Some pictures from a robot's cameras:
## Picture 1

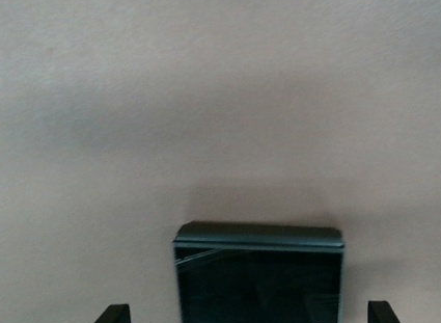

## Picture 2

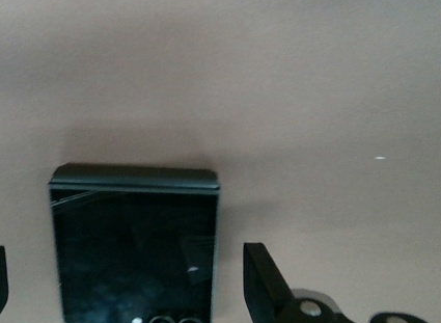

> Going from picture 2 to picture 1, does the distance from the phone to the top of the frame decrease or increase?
increase
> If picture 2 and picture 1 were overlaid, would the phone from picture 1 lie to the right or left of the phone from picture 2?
right
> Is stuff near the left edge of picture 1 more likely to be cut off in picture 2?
yes
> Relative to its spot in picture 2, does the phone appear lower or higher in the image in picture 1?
lower
